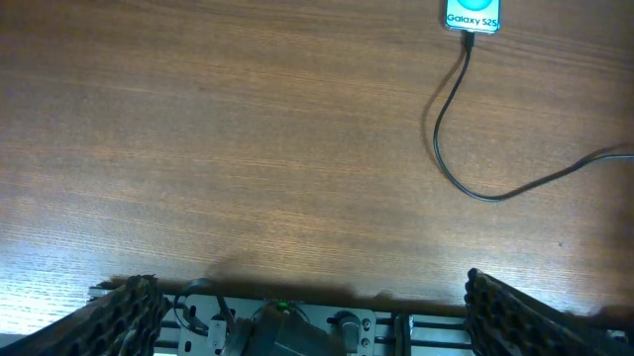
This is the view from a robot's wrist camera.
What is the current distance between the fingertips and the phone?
43.5 centimeters.
